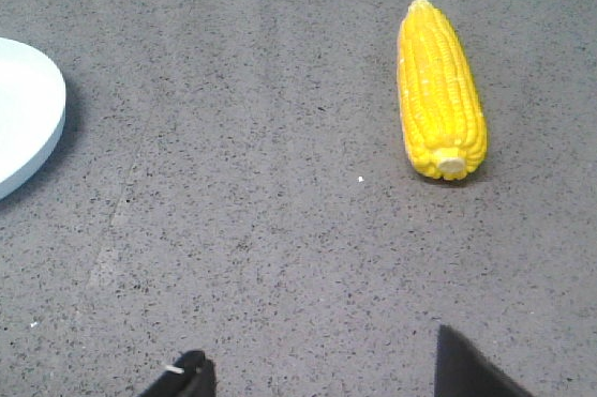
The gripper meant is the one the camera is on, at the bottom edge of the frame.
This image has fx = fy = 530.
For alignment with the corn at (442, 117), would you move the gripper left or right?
right

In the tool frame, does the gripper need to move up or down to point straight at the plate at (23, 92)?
Go up.

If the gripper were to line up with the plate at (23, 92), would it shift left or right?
That's left.

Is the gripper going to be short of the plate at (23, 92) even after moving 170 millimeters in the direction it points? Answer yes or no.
Yes.

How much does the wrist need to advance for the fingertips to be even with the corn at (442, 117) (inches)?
9.2 inches along the approach axis.

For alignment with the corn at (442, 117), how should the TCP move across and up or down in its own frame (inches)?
Move the gripper 2.8 inches right and 1.1 inches up.

